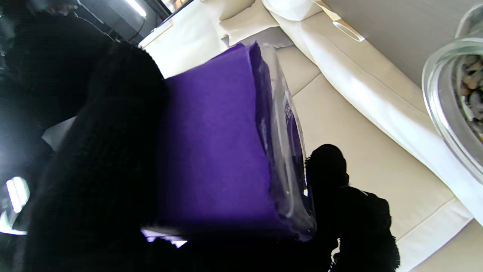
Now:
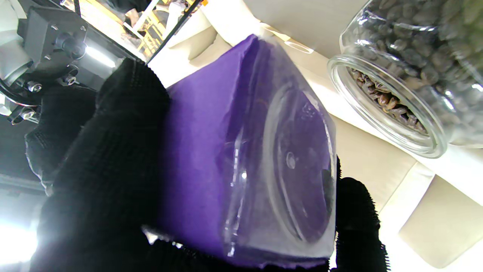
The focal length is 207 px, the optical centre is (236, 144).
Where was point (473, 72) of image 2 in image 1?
out of view
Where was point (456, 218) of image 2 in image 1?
out of view
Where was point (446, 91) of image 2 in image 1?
out of view
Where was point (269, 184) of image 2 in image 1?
moved
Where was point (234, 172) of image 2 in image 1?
moved
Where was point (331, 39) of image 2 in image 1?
[392, 29]
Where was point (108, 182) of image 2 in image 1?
on the gripper
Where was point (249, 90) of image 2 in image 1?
moved
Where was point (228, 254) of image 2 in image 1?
moved
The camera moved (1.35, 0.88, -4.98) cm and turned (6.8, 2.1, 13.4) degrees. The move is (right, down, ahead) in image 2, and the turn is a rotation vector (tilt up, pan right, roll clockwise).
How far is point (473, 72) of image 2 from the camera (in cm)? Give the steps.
Match in image 1: out of view, so can't triangulate
Estimated depth ≈ 9.1 cm
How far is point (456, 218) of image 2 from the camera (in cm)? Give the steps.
Match in image 1: out of view, so can't triangulate
Estimated depth ≈ 29.5 cm
